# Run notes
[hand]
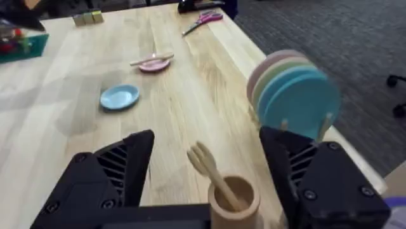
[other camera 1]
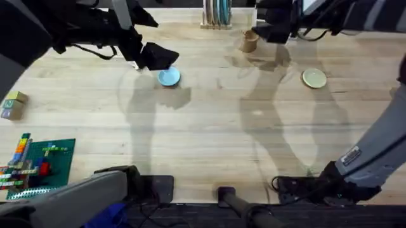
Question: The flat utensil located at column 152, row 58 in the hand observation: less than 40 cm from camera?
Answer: No.

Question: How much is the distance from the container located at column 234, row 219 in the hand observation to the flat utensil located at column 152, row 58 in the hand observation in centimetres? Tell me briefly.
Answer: approx 44.8 cm

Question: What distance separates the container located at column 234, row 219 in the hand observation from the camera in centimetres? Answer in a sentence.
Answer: It's roughly 23.8 cm from the lens.

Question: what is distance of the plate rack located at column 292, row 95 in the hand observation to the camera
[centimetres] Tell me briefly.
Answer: About 30.7 cm.

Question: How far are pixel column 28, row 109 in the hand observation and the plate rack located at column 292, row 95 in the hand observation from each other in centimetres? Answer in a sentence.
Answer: They're about 50.9 cm apart.

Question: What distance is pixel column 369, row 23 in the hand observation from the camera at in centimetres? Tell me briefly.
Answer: 270.8 cm.

